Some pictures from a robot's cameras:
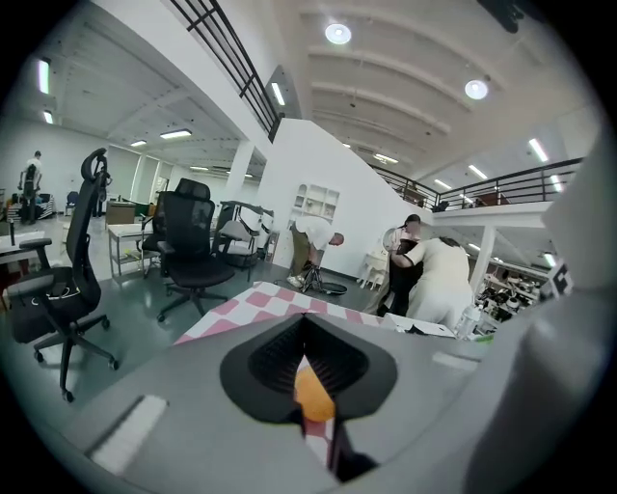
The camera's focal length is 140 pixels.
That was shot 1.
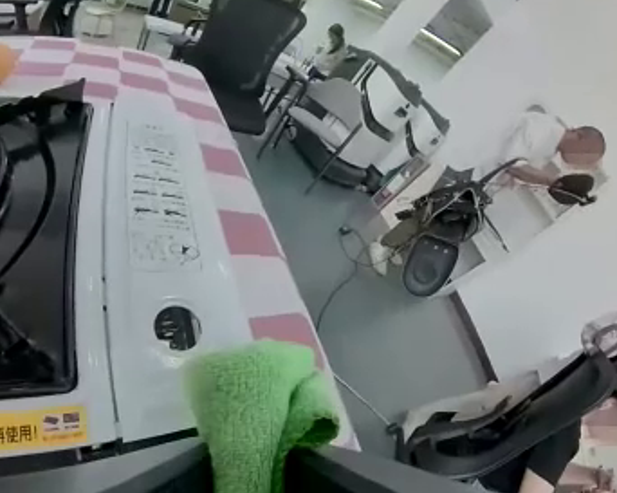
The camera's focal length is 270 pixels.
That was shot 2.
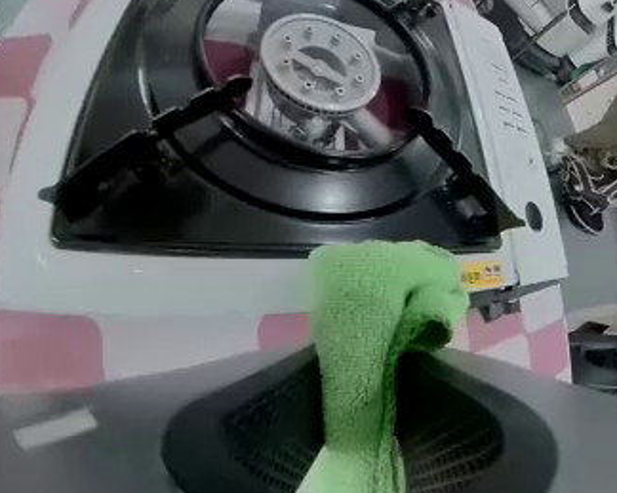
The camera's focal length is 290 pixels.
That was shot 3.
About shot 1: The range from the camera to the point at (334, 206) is 10.3 ft.
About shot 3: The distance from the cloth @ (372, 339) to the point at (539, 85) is 9.1 ft.
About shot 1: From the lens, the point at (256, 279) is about 6.8 ft away.
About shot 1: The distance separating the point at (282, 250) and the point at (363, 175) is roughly 8.3 ft.
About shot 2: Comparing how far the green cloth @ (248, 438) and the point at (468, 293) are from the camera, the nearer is the green cloth @ (248, 438).
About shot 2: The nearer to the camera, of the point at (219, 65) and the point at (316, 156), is the point at (219, 65).
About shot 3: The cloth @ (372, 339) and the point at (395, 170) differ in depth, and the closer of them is the cloth @ (372, 339).
